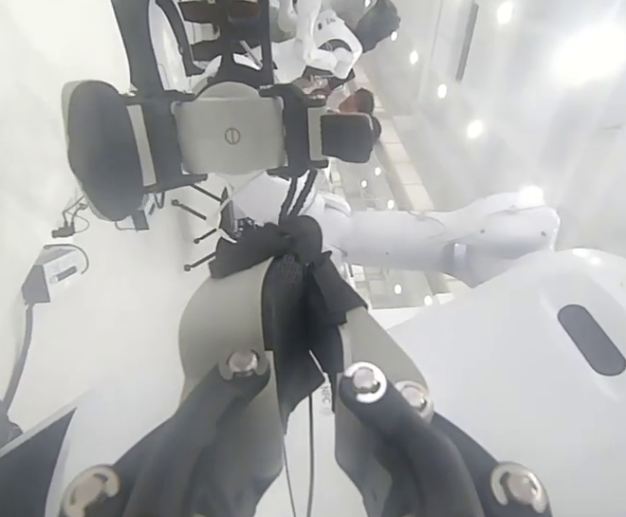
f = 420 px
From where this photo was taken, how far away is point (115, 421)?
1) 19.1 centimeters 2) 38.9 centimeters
2) 38.9 centimeters
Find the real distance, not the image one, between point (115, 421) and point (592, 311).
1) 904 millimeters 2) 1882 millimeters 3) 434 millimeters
3) 434 millimeters
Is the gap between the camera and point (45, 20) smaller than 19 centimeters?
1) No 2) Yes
1) No
